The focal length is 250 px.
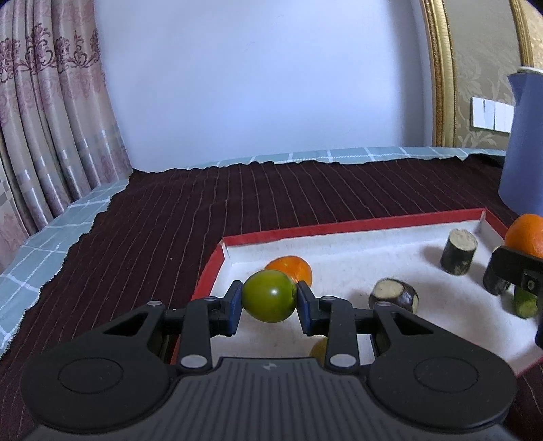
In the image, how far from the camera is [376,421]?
38 mm

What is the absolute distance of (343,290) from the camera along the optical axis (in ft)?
0.716

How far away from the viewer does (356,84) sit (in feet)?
2.187

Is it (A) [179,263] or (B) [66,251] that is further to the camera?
(B) [66,251]

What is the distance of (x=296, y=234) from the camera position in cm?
25.4

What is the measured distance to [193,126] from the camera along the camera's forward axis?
0.879m

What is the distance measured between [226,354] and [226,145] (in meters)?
0.825

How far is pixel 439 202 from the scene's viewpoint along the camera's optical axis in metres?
0.314

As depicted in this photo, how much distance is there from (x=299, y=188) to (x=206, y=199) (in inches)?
6.33

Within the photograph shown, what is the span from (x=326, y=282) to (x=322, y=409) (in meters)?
0.192

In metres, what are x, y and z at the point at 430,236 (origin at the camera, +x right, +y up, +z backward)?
(0.179, -0.012, -0.242)

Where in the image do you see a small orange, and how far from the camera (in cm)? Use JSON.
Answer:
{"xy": [292, 266], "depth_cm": 21.1}

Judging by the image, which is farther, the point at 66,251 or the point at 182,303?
the point at 66,251

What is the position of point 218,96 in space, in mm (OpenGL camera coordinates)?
(-179, 454, -794)

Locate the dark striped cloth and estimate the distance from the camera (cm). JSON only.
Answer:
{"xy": [204, 210], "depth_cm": 39.8}

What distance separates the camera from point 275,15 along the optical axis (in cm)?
59.3

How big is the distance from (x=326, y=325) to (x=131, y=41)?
1.159 metres

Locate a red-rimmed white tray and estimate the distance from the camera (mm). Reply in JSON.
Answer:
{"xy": [305, 234], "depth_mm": 254}

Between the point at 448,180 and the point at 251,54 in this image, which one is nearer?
the point at 448,180

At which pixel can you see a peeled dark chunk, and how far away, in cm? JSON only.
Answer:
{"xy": [394, 293], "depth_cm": 16.0}

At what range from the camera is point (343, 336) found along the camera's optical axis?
7.3 centimetres

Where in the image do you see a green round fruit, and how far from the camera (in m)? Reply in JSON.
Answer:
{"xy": [270, 295], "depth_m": 0.131}
